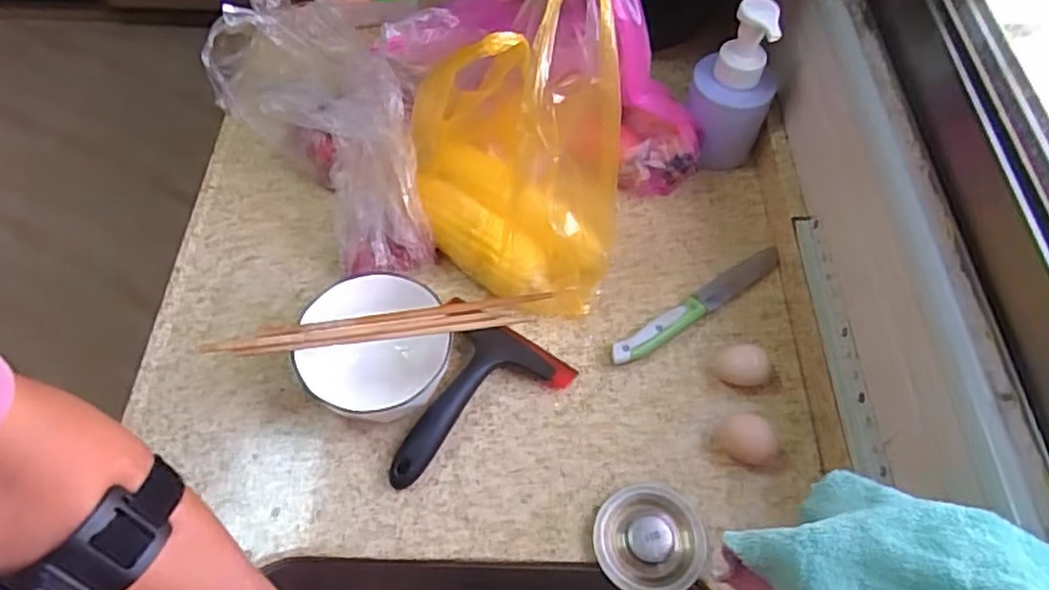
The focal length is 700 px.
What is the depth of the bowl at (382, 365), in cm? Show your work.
Opposite edges: (291, 352), (450, 352)
Physical size across the line of sight: about 13.4 cm
Size in the image = 450 - 291 = 159 px
Depth = focal length * physical size / size in the image = 700 * 13.4 / 159 = 59.0 cm
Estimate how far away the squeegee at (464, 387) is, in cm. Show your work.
Opposite edges: (388, 480), (569, 365)
Physical size across the line of sight: about 18.0 cm
Size in the image = sqrt((569 - 388)^2 + (480 - 365)^2) = 214 px
Depth = focal length * physical size / size in the image = 700 * 18.0 / 214 = 58.9 cm
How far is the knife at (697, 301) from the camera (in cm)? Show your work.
Opposite edges: (612, 362), (778, 252)
Physical size across the line of sight: about 18.4 cm
Size in the image = sqrt((778 - 612)^2 + (362 - 252)^2) = 199 px
Depth = focal length * physical size / size in the image = 700 * 18.4 / 199 = 64.7 cm
